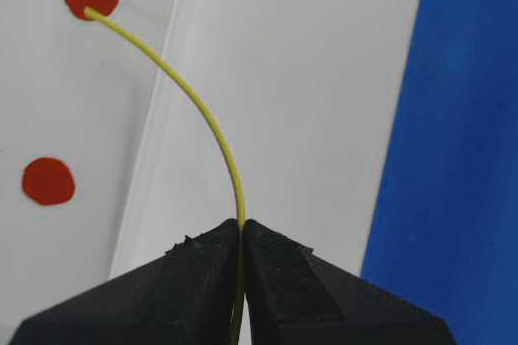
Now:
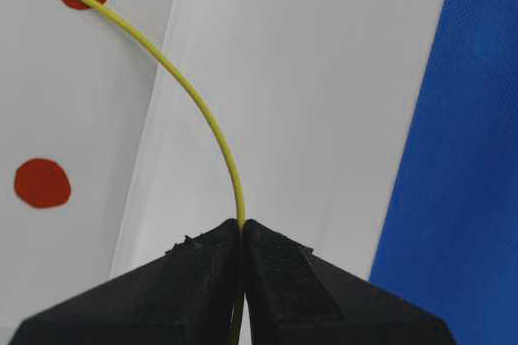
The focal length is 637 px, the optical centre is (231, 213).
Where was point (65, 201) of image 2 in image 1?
[69, 198]
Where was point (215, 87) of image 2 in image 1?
[209, 99]
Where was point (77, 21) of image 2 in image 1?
[84, 32]
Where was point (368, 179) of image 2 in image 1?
[354, 184]
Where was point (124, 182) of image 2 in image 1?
[125, 180]
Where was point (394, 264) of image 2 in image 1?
[383, 267]
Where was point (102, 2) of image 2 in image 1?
[107, 14]
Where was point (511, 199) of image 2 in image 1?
[490, 203]
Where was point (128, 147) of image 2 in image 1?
[129, 147]
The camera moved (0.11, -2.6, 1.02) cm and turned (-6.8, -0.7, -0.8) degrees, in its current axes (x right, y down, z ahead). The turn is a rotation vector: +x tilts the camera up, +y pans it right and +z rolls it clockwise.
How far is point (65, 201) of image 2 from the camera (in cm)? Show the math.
Same point in image 1: (69, 198)
Lens distortion: small
Without the rotation = (69, 198) rotated by (6.8, 0.7, 0.8) degrees = (76, 120)
Shift in y = 120 - 201 = -81 px
Pixels from centre = 120 - 213 = -93 px
Depth = (focal length * move down - pixels from centre * move ahead) / shift = (637 * (-2.6) - (-93) * 1.02) / (-81) = (-1656.2 - (-94.86)) / (-81) = -1561.34 / (-81) = 19.3 cm
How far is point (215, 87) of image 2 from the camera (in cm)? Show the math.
Same point in image 1: (209, 99)
Lens distortion: small
Without the rotation = (209, 99) rotated by (6.8, 0.7, 0.8) degrees = (218, 19)
Shift in y = 19 - 87 = -68 px
Pixels from centre = 19 - 213 = -194 px
Depth = (focal length * move down - pixels from centre * move ahead) / shift = (637 * (-2.6) - (-194) * 1.02) / (-68) = (-1656.2 - (-197.88)) / (-68) = -1458.32 / (-68) = 21.4 cm
